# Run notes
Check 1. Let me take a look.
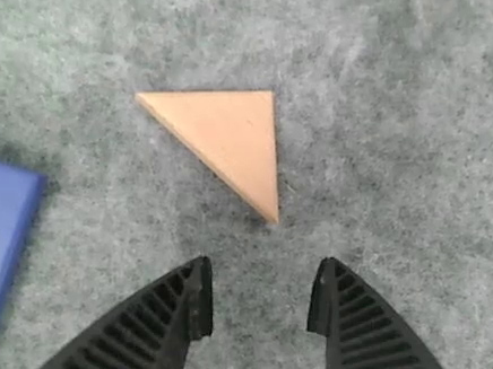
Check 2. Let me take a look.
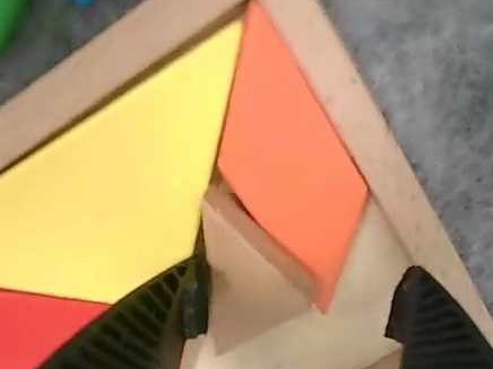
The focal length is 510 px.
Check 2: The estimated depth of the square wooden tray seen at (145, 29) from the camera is 10 centimeters.
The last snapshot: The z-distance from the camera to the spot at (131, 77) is 10 centimeters.
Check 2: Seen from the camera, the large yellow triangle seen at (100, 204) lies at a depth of 11 centimeters.
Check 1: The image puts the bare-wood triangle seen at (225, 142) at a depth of 13 centimeters.
